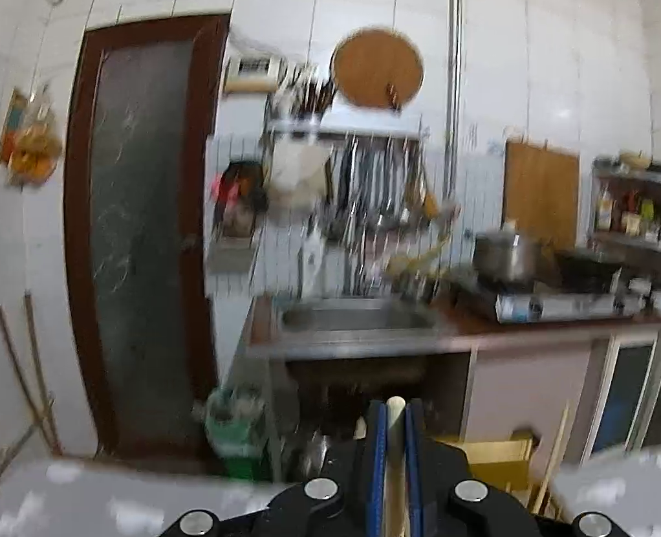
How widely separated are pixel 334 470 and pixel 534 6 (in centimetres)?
217.9

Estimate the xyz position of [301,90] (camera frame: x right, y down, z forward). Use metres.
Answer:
(-0.127, -0.657, 1.382)

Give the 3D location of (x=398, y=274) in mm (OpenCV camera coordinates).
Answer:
(262, 22, 1527)

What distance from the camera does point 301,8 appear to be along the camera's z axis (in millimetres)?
1369

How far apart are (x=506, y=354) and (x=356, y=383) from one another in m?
0.46

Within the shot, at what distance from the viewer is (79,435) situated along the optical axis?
1490 millimetres

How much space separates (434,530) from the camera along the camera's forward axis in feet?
0.20

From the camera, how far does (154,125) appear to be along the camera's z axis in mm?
1385

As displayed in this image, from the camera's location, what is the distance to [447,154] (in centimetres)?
152.9

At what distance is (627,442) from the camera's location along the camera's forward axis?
49.46 inches

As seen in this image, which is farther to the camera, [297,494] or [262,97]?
[262,97]

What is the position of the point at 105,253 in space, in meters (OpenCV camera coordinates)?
(-0.915, -0.082, 1.434)

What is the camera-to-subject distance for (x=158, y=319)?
4.943 ft

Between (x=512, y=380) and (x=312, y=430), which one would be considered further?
(x=312, y=430)

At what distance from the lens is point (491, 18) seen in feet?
4.82

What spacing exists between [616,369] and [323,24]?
174.4 cm

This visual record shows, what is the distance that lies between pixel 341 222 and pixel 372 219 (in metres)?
0.11

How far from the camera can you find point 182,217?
1.45 meters

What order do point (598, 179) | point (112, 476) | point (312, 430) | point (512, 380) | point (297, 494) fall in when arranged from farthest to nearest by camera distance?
point (598, 179) > point (312, 430) > point (512, 380) > point (112, 476) > point (297, 494)

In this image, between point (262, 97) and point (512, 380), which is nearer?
point (512, 380)

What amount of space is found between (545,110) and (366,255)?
3.602ft

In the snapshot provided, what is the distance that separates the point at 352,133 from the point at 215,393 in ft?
3.58

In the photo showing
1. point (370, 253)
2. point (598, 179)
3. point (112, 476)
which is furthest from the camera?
point (598, 179)
